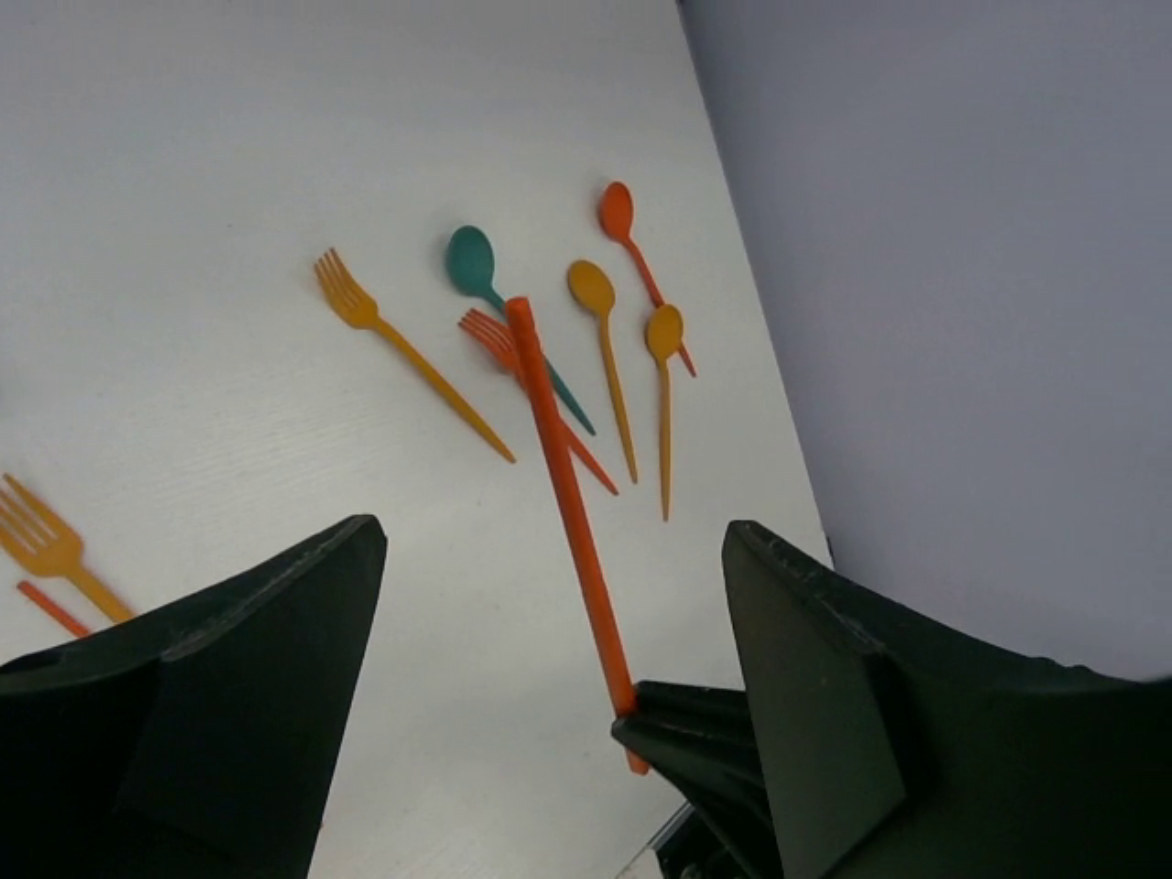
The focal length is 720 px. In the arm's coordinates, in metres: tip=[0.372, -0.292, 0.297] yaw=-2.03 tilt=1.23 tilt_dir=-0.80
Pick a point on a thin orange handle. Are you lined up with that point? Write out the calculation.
Thin orange handle: pixel (608, 641)
Spot straight below the gripper: (181, 570)
Offset right in the picture ≈ 0.058 m
Offset up in the picture ≈ -0.026 m
Picture right, in the arm's axes = (cos(yaw), sin(yaw)) = (cos(-2.03), sin(-2.03)) = (-0.443, -0.896)
Picture up, in the arm's axes = (-sin(yaw), cos(yaw)) = (0.896, -0.443)
Move = offset right · picture right + offset up · picture up = 0.058 · (-0.443, -0.896) + (-0.026) · (0.896, -0.443) = (-0.049, -0.040) m
Goal = tip + move = (0.372, -0.292) + (-0.049, -0.040) = (0.323, -0.332) m
Length of the move = √((-0.049)² + (-0.040)²) = 0.063 m
Lined up (within 0.02 m)? 0.063 ≥ 0.02, so no
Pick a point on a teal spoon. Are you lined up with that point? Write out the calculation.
Teal spoon: pixel (469, 264)
Spot straight below the gripper: (181, 570)
Offset right in the picture ≈ 0.141 m
Offset up in the picture ≈ 0.199 m
Picture right, in the arm's axes = (cos(yaw), sin(yaw)) = (cos(-2.03), sin(-2.03)) = (-0.443, -0.896)
Picture up, in the arm's axes = (-sin(yaw), cos(yaw)) = (0.896, -0.443)
Move = offset right · picture right + offset up · picture up = 0.141 · (-0.443, -0.896) + 0.199 · (0.896, -0.443) = (0.116, -0.214) m
Goal = tip + move = (0.372, -0.292) + (0.116, -0.214) = (0.488, -0.506) m
Length of the move = √(0.116² + (-0.214)²) = 0.243 m
Lined up (within 0.02 m)? 0.243 ≥ 0.02, so no
